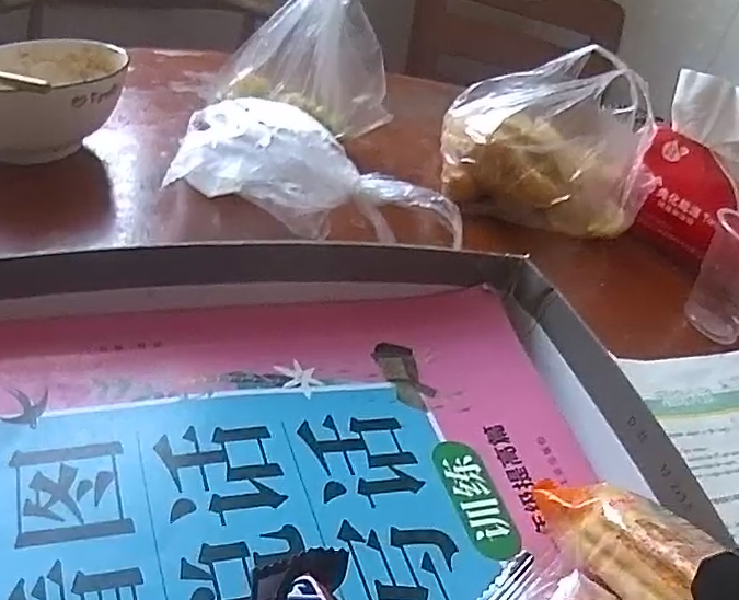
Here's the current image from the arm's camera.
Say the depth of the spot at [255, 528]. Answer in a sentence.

From the lens, the spot at [255, 528] is about 19.3 cm away.

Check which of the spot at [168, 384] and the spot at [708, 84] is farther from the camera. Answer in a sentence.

Checking the spot at [168, 384] against the spot at [708, 84], the farther from the camera turns out to be the spot at [708, 84].

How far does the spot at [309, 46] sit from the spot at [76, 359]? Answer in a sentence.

The distance separating the spot at [76, 359] and the spot at [309, 46] is roughly 29.9 cm.

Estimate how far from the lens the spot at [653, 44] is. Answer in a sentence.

The image puts the spot at [653, 44] at a depth of 112.0 cm.

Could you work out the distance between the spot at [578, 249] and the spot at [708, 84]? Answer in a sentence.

The vector from the spot at [578, 249] to the spot at [708, 84] has a length of 18.5 cm.

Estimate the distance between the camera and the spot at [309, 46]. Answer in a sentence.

The distance from the camera to the spot at [309, 46] is 44.7 cm.

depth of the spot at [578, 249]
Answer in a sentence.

The camera sees the spot at [578, 249] at a depth of 44.8 cm.

